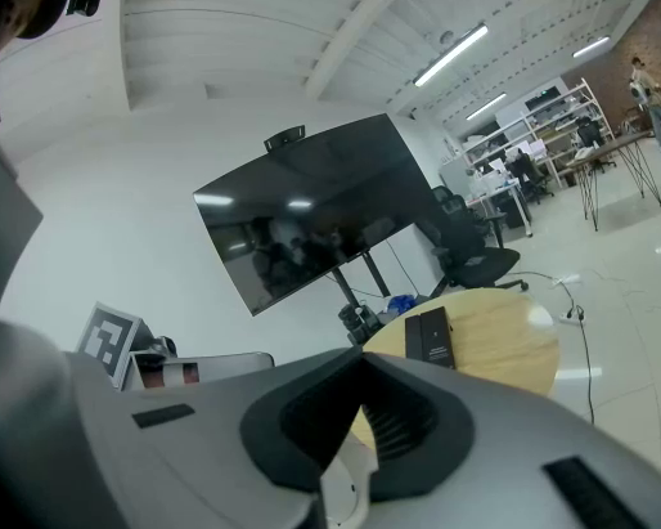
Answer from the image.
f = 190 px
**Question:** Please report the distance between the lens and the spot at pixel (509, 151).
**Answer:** 2.298 m

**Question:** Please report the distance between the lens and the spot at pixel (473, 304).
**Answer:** 0.492 m

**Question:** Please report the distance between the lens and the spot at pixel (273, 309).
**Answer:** 1.207 m

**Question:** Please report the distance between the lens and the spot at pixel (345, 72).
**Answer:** 1.671 m

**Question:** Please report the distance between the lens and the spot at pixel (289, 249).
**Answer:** 0.943 m

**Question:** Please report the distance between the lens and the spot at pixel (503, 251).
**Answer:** 1.110 m

